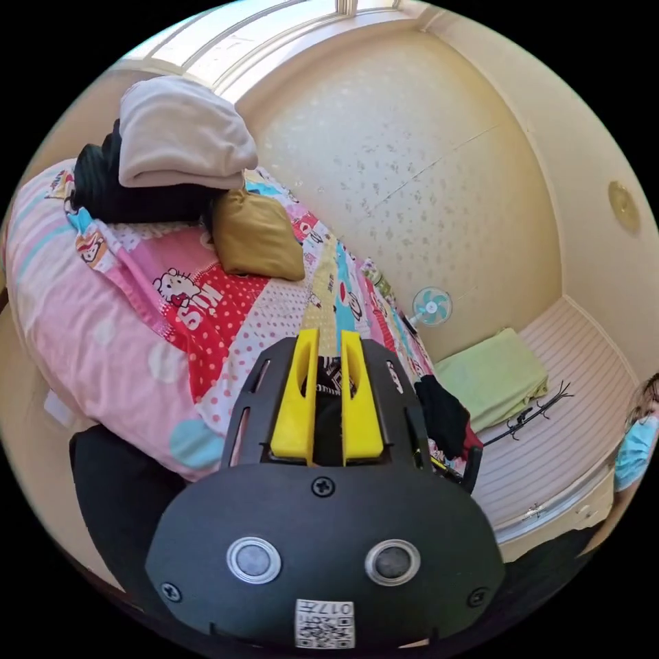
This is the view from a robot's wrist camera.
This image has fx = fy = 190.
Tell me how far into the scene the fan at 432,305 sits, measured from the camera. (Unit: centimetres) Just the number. 173.8
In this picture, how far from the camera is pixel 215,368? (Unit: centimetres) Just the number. 23.8
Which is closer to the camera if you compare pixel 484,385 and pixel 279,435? pixel 279,435
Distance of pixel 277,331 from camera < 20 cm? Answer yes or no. no
